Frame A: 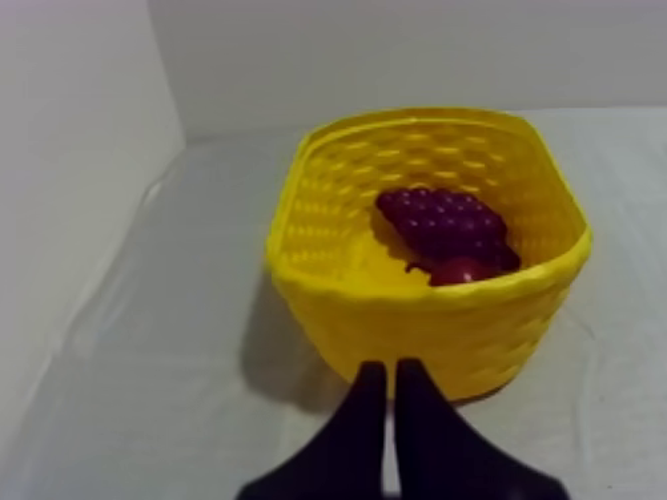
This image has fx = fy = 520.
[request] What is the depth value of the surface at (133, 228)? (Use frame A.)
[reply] 0.62 metres
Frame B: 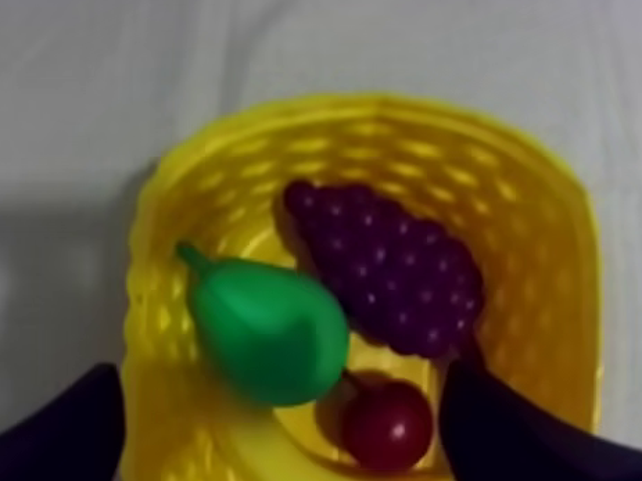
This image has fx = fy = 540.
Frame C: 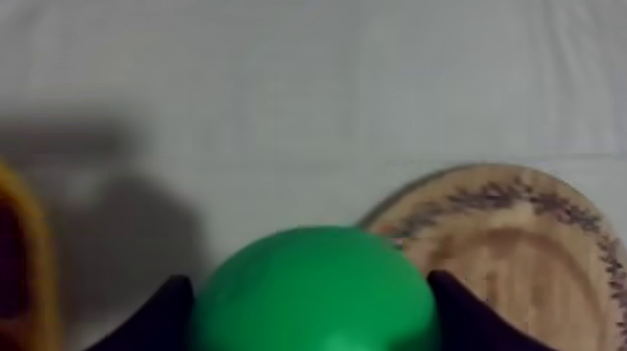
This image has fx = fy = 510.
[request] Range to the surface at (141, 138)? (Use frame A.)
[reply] 0.66 metres
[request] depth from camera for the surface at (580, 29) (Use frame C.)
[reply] 0.43 metres
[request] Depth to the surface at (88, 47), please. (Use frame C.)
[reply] 0.35 metres
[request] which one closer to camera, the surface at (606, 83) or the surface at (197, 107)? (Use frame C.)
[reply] The surface at (197, 107)
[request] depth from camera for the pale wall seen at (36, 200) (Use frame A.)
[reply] 0.45 metres
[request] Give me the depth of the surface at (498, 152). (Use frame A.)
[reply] 0.41 metres
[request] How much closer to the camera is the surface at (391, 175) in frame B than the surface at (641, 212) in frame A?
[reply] 0.16 metres
